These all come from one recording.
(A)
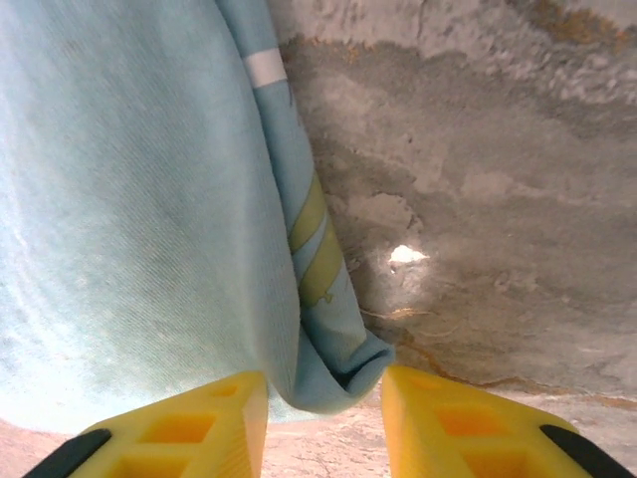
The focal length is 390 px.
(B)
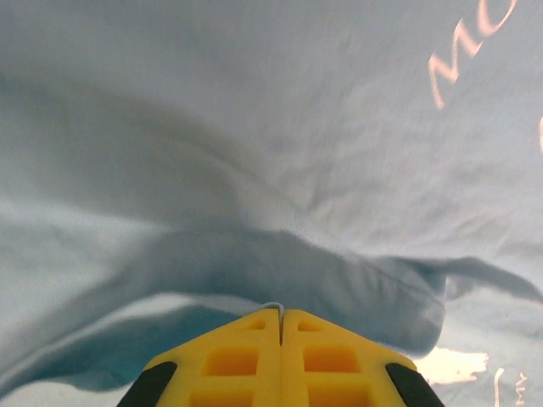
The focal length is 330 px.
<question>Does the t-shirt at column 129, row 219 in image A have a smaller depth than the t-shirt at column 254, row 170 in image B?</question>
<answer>yes</answer>
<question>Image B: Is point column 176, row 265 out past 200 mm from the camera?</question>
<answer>no</answer>
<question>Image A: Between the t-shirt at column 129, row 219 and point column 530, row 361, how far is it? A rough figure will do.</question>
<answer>~93 mm</answer>
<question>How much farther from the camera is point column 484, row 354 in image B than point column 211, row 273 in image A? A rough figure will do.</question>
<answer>122 mm</answer>
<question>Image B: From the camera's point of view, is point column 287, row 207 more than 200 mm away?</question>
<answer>no</answer>
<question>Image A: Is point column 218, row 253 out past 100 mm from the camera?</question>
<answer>no</answer>
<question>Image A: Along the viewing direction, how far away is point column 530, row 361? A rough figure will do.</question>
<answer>~84 mm</answer>
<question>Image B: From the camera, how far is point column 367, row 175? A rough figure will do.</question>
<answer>~127 mm</answer>
